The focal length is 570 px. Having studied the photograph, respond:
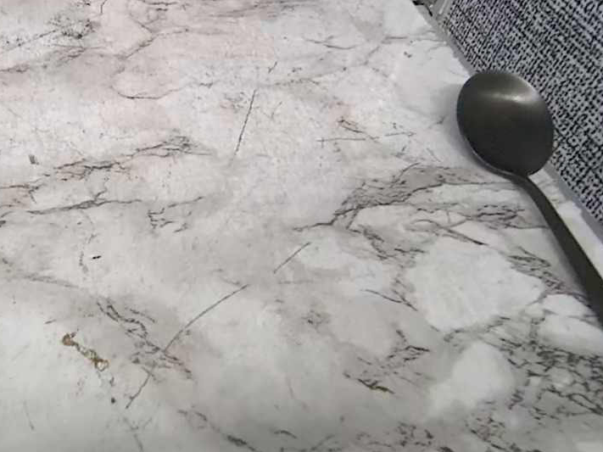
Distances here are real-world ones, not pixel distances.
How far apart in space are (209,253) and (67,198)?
0.063 m

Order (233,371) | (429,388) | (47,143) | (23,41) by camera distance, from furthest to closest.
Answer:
1. (23,41)
2. (47,143)
3. (429,388)
4. (233,371)

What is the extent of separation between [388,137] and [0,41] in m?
0.208

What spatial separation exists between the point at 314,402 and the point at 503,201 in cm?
14.6

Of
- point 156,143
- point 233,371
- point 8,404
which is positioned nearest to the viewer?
point 8,404

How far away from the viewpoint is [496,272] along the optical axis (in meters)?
0.266

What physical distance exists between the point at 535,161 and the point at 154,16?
21.2 cm

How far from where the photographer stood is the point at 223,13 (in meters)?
0.350

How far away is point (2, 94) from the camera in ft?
0.824

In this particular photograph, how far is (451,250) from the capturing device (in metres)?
0.267

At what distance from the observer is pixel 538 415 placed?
22.5 centimetres

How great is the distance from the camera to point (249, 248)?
0.770ft

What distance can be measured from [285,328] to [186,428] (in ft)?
0.176

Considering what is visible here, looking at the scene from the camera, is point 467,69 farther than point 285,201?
Yes

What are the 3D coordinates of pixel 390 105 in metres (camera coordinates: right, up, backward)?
(0.042, 0.060, -0.327)

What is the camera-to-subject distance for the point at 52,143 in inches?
9.42

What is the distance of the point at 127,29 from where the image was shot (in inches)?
12.32

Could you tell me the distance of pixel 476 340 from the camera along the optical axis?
239mm

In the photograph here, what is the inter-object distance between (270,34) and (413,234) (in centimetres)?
15.0

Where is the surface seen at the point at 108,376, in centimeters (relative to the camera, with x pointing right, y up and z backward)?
(-6.4, -4.7, -17.9)

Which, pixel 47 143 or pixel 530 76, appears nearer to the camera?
pixel 47 143

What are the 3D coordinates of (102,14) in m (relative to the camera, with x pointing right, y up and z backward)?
(-0.117, 0.117, -0.317)

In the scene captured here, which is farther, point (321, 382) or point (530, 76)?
point (530, 76)
